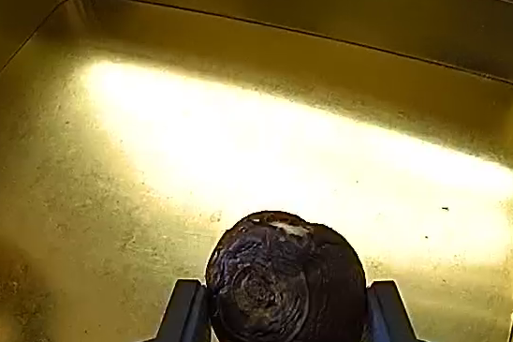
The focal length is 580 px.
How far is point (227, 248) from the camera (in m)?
0.115
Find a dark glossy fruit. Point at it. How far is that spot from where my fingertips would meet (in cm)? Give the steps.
Where the fingertips would meet: pixel (290, 309), depth ≈ 12.9 cm
Dark glossy fruit: pixel (285, 277), depth ≈ 10.9 cm
Ahead = object depth - fingertip depth = 10.9 - 12.9 = -2.0 cm
Right of the fingertips ≈ -0.1 cm
Down from the fingertips ≈ -1.2 cm
Total distance = √(ahead² + right² + down²) = √((-2.0)² + (-0.1)² + (-1.2)²) = 2.3 cm
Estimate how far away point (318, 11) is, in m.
0.234
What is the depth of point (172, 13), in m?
0.262
